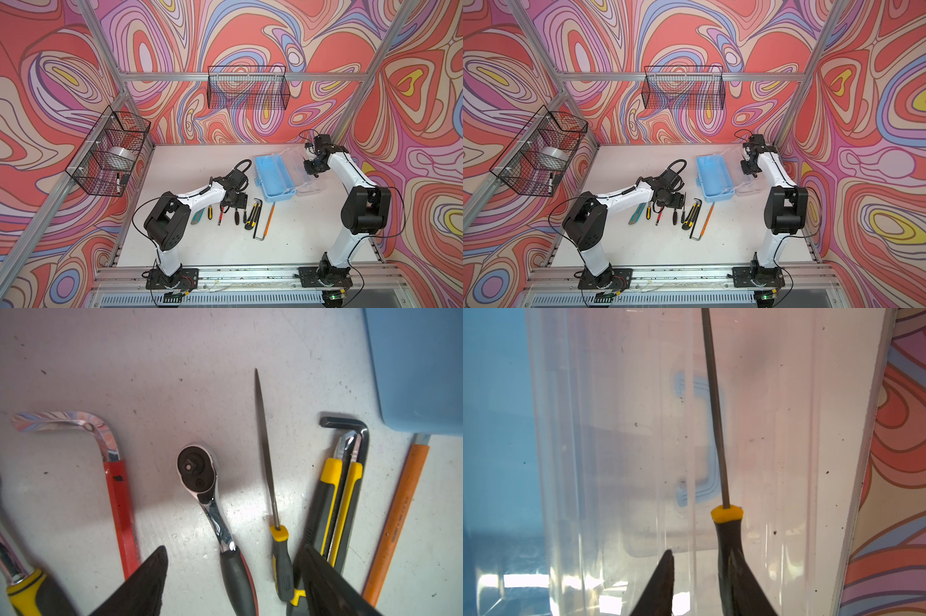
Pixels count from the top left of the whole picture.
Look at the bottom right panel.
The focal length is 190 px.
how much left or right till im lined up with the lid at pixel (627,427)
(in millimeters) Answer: Left: 73 millimeters.
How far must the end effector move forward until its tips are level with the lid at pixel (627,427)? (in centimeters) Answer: Around 13 centimeters.
